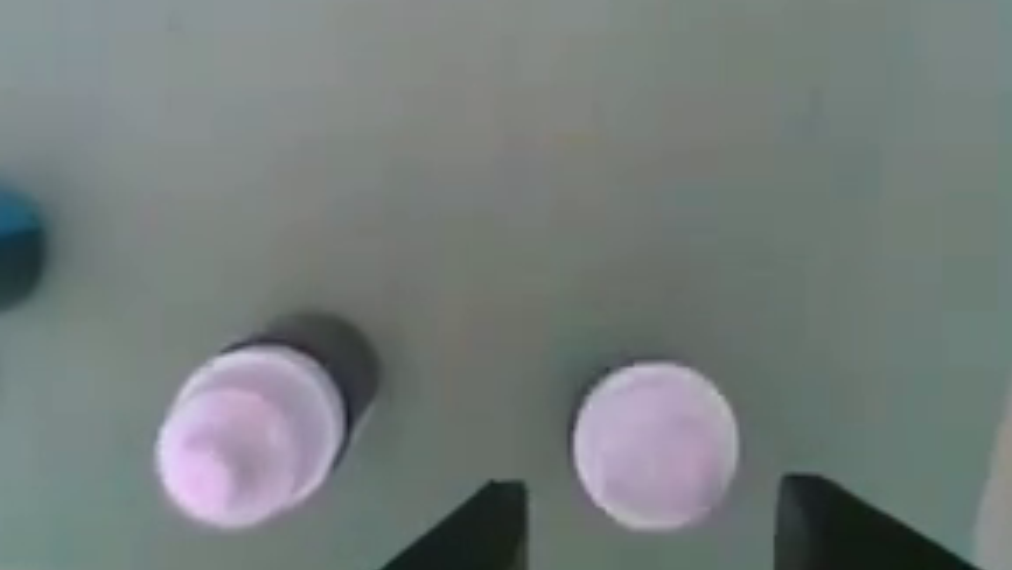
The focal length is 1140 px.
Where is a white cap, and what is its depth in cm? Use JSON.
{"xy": [656, 428], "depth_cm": 12.0}
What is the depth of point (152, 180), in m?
0.150
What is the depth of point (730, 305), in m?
0.153
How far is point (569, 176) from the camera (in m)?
0.150
